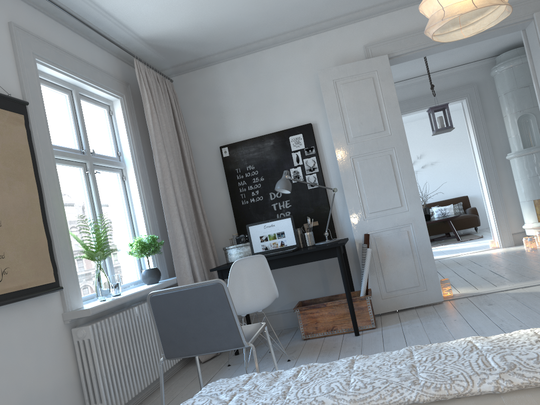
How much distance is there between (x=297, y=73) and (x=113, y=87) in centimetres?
176

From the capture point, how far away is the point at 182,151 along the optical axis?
14.9 feet

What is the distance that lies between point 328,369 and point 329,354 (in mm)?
2346

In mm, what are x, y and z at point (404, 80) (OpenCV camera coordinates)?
(2080, -2017, 7217)

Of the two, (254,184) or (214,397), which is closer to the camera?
(214,397)

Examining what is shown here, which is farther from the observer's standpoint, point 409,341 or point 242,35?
point 242,35

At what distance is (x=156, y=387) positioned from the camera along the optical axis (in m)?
3.48

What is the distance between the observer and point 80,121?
3.50m

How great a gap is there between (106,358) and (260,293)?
113cm

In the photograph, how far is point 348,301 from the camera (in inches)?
148

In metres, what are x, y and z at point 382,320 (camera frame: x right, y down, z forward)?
(0.99, 0.96, 4.10)

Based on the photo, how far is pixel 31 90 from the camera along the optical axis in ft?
9.42

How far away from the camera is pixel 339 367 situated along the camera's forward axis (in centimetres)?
115

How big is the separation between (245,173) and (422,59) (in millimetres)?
3329

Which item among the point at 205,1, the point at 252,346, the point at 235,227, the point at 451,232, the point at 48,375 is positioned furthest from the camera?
the point at 451,232

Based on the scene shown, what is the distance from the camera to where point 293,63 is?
4.60 meters

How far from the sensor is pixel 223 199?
4756 mm

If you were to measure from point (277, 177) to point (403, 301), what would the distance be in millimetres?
1652

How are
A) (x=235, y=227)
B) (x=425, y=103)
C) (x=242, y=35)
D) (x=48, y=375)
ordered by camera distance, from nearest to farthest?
1. (x=48, y=375)
2. (x=242, y=35)
3. (x=235, y=227)
4. (x=425, y=103)

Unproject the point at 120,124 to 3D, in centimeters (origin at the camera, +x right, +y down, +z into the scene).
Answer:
(-128, -74, 401)

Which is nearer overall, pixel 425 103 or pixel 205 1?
pixel 205 1

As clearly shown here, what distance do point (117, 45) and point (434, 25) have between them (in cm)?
272

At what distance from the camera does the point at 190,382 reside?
345cm
